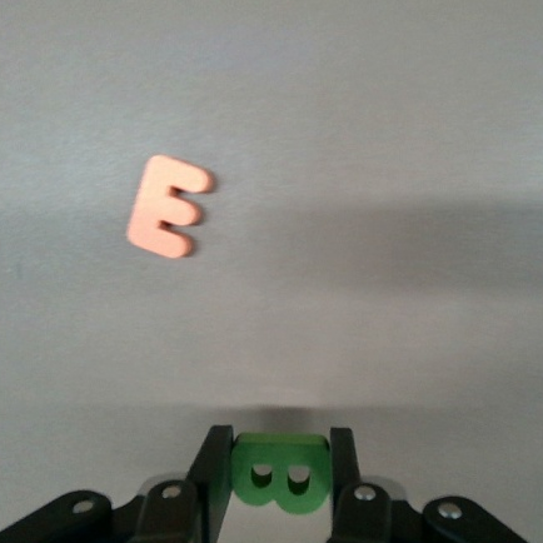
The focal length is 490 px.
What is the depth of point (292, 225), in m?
0.166
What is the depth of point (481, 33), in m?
0.154
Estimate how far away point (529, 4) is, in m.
0.152
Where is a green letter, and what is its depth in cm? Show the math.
Pixel: (278, 469)
Edge pixels: (280, 508), (282, 434)
Span in the image = sqrt((282 - 280)**2 + (508 - 434)**2) = 74 px
Actual span ~ 2.3 cm
Depth = focal length * actual span / span in the image = 490 * 2.3 / 74 = 15.2 cm
